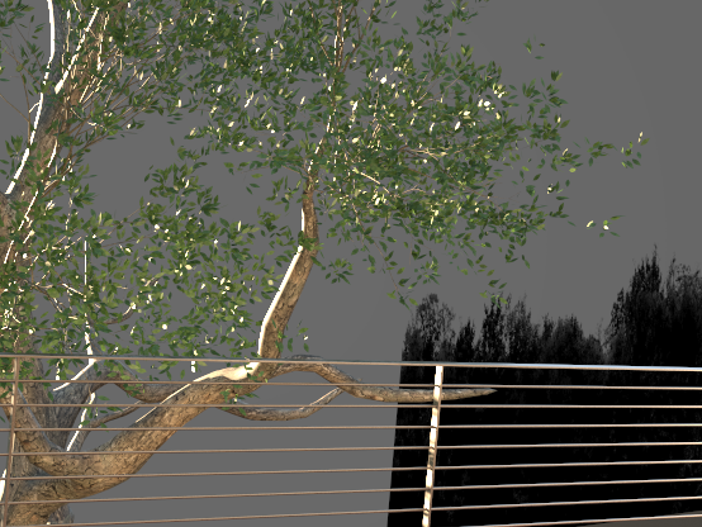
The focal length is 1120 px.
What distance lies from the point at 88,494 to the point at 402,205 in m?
5.66

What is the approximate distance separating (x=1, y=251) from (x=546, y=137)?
6.96 meters

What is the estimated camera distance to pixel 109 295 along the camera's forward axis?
6.64 metres

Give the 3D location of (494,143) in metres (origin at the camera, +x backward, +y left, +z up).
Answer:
(-7.74, -1.00, 0.83)

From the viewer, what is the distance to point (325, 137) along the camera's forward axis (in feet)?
26.9

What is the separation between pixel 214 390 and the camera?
10.8 meters

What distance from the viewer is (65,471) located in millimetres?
10503

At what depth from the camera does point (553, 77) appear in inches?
296

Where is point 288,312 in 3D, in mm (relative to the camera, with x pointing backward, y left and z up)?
(-9742, 547, -420)

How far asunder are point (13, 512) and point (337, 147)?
22.2 feet

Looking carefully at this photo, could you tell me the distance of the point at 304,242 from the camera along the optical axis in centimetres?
805

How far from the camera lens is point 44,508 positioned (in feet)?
37.2

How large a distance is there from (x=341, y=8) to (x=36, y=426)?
4825mm

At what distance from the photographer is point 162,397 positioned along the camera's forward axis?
13584 mm

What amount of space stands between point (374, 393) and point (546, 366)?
7322 millimetres

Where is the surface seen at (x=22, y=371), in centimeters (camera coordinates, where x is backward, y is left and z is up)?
(-651, 191, -63)

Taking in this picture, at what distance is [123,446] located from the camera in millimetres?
10853
